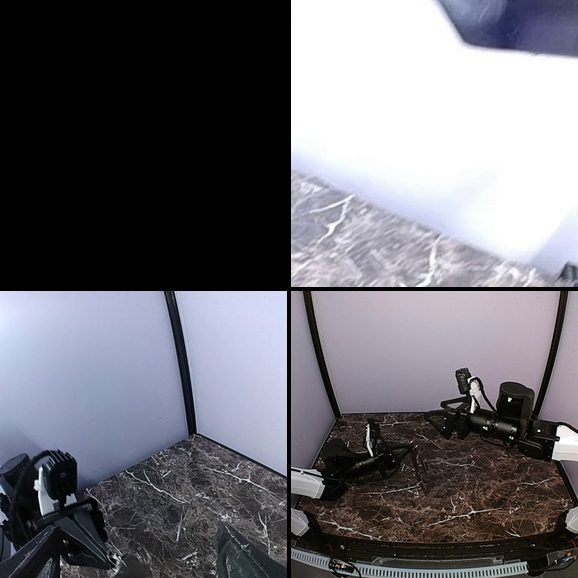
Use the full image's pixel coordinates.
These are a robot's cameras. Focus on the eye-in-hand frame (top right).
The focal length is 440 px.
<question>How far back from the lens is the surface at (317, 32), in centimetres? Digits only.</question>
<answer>83</answer>
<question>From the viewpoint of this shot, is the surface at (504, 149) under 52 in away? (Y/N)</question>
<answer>Y.</answer>
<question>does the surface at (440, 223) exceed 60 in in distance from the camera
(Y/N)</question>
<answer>N.</answer>
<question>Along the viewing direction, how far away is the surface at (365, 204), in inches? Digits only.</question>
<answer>30</answer>
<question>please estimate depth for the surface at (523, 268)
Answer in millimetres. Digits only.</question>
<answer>713</answer>
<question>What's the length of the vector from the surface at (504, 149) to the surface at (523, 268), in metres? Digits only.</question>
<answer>0.21</answer>
